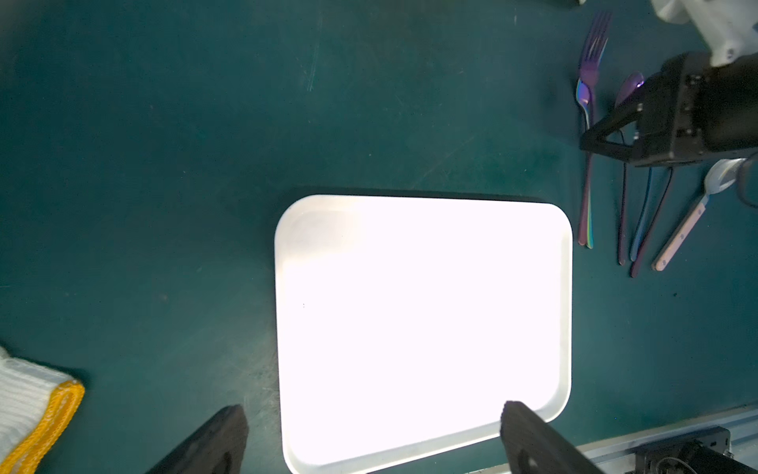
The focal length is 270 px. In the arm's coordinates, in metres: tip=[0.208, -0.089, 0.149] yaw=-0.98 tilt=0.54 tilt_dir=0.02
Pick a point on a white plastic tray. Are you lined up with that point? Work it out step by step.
White plastic tray: at (424, 290)
Spot straight below the gripper: (324, 315)
Error right in the image ~ 0.093 m
Error up in the image ~ 0.015 m
Image right, in the arm's axes = (cos(yaw), sin(yaw)) = (cos(-0.98), sin(-0.98)) = (0.557, -0.830)
Image up, in the arm's axes = (-sin(yaw), cos(yaw)) = (0.830, 0.557)
Move = error right * image right + error up * image up = 0.093 * (0.557, -0.830) + 0.015 * (0.830, 0.557) = (0.064, -0.069) m
Goal = tip + move = (0.208, -0.089) + (0.064, -0.069) = (0.272, -0.158) m
Distance to move = sqrt(0.064**2 + (-0.069)**2) = 0.094 m
Lined up (within 0.02 m)? 0.094 >= 0.02, so no
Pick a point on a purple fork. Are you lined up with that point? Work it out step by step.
Purple fork: at (596, 42)
Spot straight below the gripper: (324, 315)
Error right in the image ~ 0.299 m
Error up in the image ~ 0.264 m
Image right, in the arm's axes = (cos(yaw), sin(yaw)) = (cos(-0.98), sin(-0.98)) = (0.557, -0.830)
Image up, in the arm's axes = (-sin(yaw), cos(yaw)) = (0.830, 0.557)
Move = error right * image right + error up * image up = 0.299 * (0.557, -0.830) + 0.264 * (0.830, 0.557) = (0.386, -0.101) m
Goal = tip + move = (0.208, -0.089) + (0.386, -0.101) = (0.594, -0.190) m
Distance to move = sqrt(0.386**2 + (-0.101)**2) = 0.399 m
Lined up (within 0.02 m)? 0.399 >= 0.02, so no
